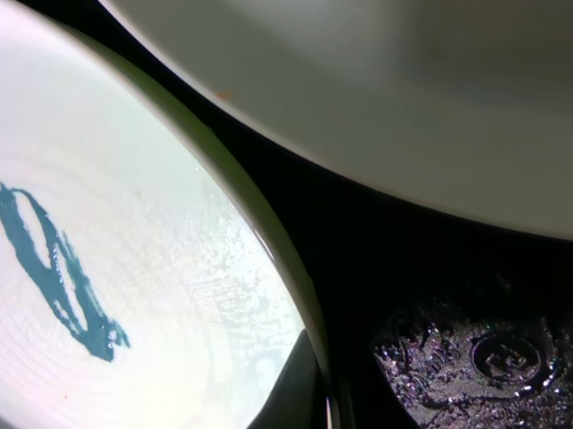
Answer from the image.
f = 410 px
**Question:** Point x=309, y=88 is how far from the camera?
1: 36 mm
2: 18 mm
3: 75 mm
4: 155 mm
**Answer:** 3: 75 mm

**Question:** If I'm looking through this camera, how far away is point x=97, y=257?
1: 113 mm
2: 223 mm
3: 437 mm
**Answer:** 1: 113 mm

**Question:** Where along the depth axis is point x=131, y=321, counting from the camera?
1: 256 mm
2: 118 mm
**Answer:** 2: 118 mm

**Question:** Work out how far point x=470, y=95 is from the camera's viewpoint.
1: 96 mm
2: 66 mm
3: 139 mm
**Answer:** 2: 66 mm

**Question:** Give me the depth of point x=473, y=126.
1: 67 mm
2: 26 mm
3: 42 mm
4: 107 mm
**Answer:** 1: 67 mm

